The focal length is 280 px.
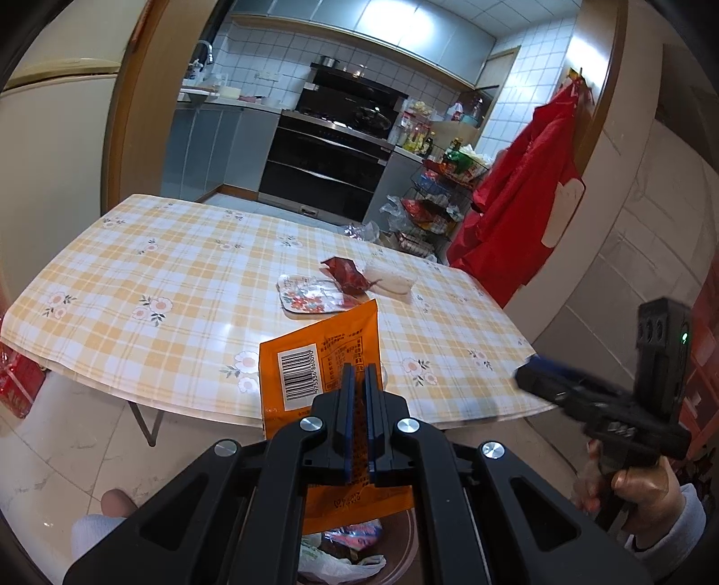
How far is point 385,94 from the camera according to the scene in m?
1.96

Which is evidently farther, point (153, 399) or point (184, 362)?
point (184, 362)

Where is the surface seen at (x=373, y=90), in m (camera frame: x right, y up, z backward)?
(0.144, 1.838, -1.931)

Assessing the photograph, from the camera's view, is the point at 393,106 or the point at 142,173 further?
the point at 393,106

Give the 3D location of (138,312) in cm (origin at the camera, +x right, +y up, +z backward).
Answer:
(-32.1, -2.1, -31.3)

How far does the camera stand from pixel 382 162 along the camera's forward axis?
194.1 cm

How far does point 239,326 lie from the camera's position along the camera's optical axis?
15.08 inches

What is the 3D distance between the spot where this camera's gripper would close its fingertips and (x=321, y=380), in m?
0.02

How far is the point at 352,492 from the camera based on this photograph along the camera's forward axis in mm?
94

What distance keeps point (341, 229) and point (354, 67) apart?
1575 millimetres

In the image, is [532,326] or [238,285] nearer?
[238,285]

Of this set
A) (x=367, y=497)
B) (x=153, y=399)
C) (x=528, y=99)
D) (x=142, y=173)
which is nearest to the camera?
(x=367, y=497)

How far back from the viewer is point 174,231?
50.5 cm

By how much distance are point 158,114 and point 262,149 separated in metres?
1.26

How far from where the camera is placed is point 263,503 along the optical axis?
1.71 inches

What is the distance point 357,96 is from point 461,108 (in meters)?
0.91

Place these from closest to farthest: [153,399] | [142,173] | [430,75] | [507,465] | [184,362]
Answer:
[507,465] < [153,399] < [184,362] < [142,173] < [430,75]

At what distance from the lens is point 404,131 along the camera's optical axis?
6.921 ft

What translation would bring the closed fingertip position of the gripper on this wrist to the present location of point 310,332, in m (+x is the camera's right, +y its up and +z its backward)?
(-0.026, 0.016, -0.019)

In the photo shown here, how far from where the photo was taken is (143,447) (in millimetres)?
499

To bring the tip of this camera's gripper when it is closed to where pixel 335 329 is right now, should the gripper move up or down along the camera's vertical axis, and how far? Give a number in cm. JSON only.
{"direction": "up", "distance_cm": 1.9}

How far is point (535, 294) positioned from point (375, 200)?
145.8cm

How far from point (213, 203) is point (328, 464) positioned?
2.13 m

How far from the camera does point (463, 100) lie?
186.4 centimetres

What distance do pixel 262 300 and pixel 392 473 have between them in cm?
42.3

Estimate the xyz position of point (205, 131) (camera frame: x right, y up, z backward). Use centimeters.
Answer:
(-89.0, 98.3, -122.2)

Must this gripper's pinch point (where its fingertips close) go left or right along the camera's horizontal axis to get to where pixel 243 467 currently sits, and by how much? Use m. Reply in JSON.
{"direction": "left", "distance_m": 0.030}
